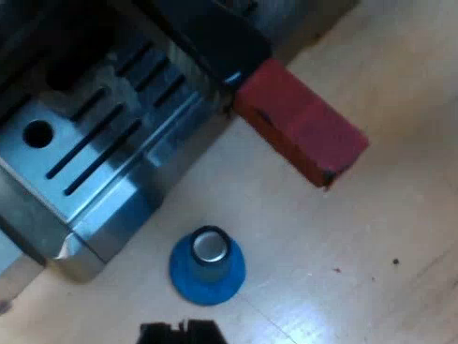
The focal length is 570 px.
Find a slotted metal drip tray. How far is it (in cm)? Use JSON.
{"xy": [71, 140], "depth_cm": 35.3}
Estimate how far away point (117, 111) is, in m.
0.356
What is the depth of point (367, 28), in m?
0.422
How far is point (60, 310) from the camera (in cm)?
38.6
